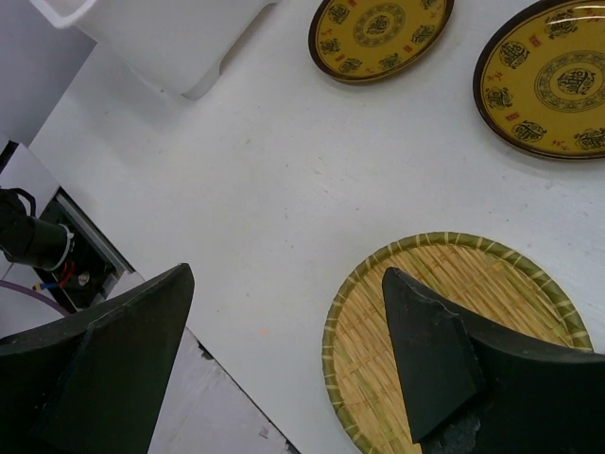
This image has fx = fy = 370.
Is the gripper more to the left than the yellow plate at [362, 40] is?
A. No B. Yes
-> B
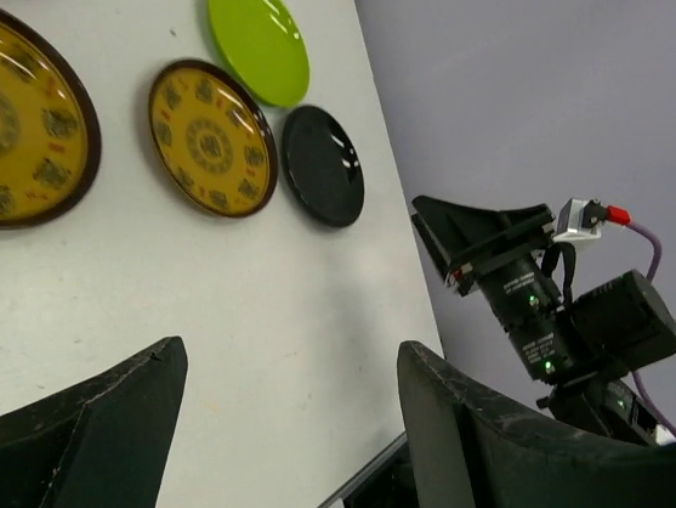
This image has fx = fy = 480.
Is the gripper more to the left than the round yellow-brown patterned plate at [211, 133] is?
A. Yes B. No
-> B
